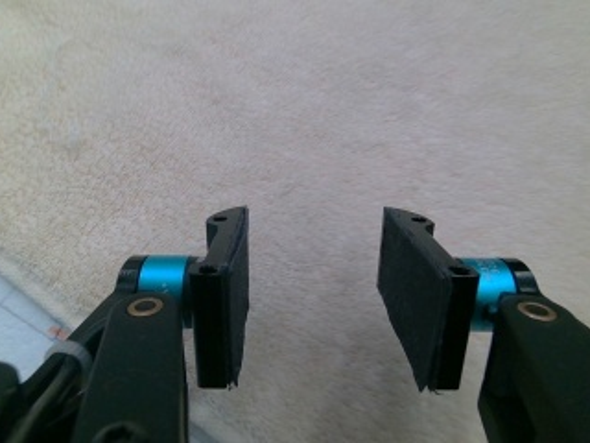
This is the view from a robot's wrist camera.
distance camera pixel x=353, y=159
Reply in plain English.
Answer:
The depth at pixel x=353, y=159 is 0.147 meters.
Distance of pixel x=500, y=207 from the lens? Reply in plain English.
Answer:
The z-distance from the camera to pixel x=500, y=207 is 0.140 meters.
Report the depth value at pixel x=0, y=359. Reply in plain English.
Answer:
The camera's distance to pixel x=0, y=359 comes out to 0.108 meters.
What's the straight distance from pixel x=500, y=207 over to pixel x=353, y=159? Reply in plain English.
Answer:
The distance separating pixel x=500, y=207 and pixel x=353, y=159 is roughly 0.053 meters.
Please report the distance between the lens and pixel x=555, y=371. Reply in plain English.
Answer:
The camera is separated from pixel x=555, y=371 by 0.058 meters.
